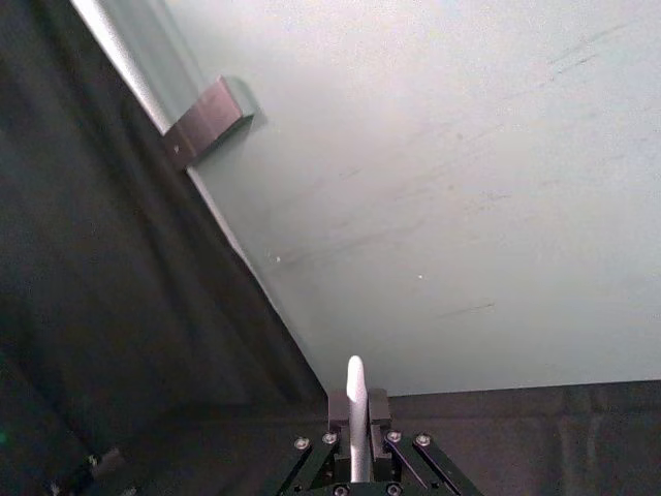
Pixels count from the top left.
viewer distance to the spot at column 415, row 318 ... 83.6 cm
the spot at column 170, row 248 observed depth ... 95.8 cm
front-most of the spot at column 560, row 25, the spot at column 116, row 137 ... the spot at column 560, row 25
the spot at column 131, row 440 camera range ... 85.4 cm
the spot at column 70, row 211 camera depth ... 85.8 cm
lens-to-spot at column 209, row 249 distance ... 98.3 cm
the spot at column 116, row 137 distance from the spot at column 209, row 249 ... 32.8 cm
